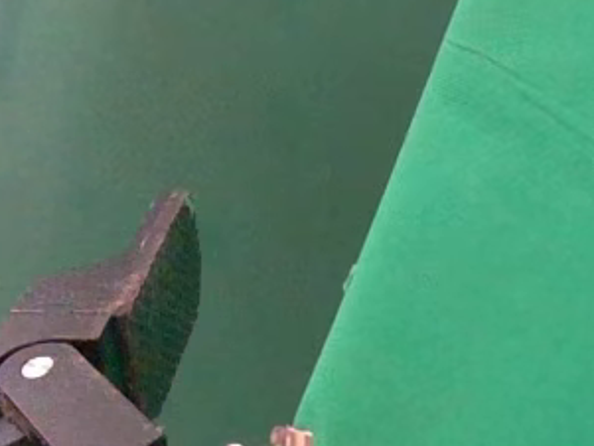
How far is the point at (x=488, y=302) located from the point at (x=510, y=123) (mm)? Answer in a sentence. Going straight from the point at (x=488, y=302) to the point at (x=510, y=123) covers 75 millimeters.
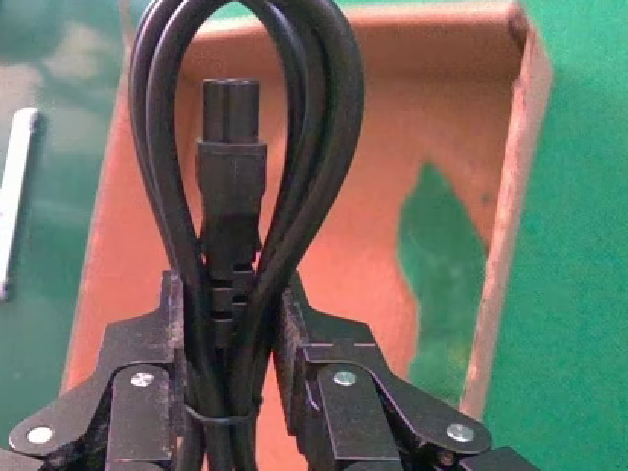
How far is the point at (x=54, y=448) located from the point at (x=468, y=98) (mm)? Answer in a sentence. Going straight from the point at (x=54, y=448) to the point at (x=468, y=98) covers 259 millimeters.
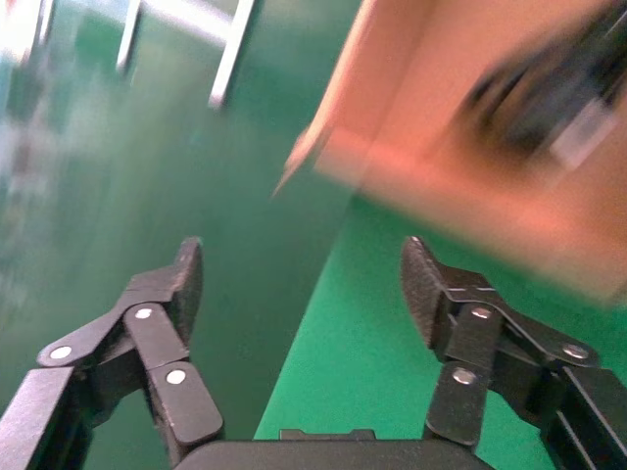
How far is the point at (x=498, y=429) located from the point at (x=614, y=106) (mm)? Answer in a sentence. Going straight from the point at (x=498, y=429) to the point at (x=614, y=106) covers 185 millimeters.
